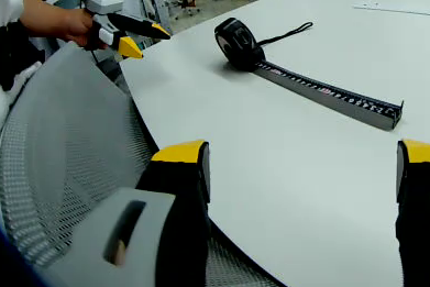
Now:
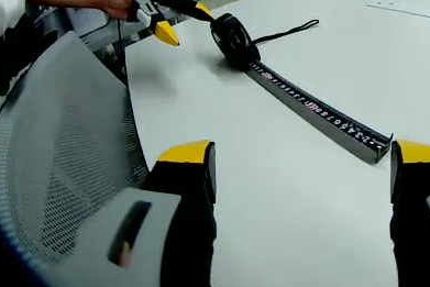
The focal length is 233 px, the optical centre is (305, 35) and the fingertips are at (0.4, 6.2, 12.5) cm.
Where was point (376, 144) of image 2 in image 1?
[390, 112]
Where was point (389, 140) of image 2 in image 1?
[400, 107]
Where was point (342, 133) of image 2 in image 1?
[357, 108]
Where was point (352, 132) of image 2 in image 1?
[366, 106]
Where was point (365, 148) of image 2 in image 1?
[380, 117]
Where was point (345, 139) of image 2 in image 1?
[361, 112]
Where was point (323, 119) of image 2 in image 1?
[338, 100]
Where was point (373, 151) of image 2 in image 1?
[388, 117]
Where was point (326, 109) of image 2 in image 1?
[338, 92]
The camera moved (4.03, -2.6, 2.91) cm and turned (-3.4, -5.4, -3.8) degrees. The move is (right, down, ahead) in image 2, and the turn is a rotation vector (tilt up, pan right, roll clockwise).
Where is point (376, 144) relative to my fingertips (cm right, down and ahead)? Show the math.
Match in image 1: (390, 112)
Lens distortion: too large to triangulate
Depth by eye ~ 19.5 cm
Right of the camera ~ 6.7 cm
Down from the camera ~ 10.3 cm
From the fingertips = (right, down, depth) - fingertips = (6.7, 10.3, 19.5) - (0.4, 6.2, 12.5) = (6.3, 4.1, 7.0) cm
Between the fingers? no
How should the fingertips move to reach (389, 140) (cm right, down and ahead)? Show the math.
Match in image 1: (400, 107)
Lens distortion: too large to triangulate
Depth by eye ~ 19.1 cm
Right of the camera ~ 7.9 cm
Down from the camera ~ 9.8 cm
From the fingertips = (right, down, depth) - fingertips = (7.9, 9.8, 19.1) - (0.4, 6.2, 12.5) = (7.5, 3.6, 6.6) cm
Between the fingers? no
